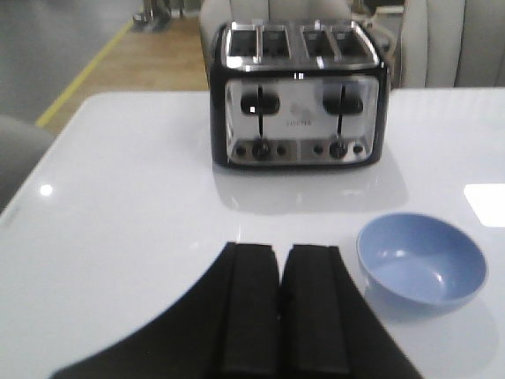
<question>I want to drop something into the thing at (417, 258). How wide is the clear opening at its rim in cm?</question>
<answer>13</answer>
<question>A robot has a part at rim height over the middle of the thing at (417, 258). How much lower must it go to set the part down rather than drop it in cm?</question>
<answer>5</answer>
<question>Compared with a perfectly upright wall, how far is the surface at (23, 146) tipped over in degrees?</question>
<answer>35</answer>
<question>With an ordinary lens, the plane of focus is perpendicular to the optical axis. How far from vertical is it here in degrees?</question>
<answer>38</answer>
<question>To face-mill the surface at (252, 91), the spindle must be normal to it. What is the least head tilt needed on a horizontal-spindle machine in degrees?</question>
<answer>2</answer>
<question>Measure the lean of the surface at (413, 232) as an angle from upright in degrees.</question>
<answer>24</answer>
